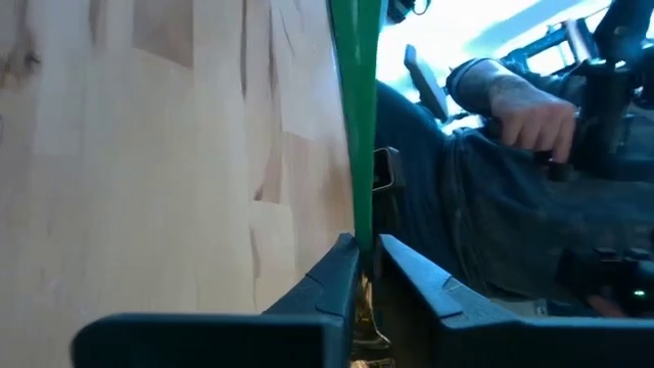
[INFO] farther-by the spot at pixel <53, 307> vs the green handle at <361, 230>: 61 millimeters
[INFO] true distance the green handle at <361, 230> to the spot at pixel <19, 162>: 181 millimeters
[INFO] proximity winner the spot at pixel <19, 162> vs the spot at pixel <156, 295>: The spot at pixel <19, 162>
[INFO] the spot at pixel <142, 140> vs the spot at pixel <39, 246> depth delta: 51 millimeters
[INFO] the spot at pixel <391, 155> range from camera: 351 millimeters
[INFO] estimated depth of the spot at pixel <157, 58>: 237 millimeters
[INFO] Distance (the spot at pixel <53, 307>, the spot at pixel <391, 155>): 292 millimeters
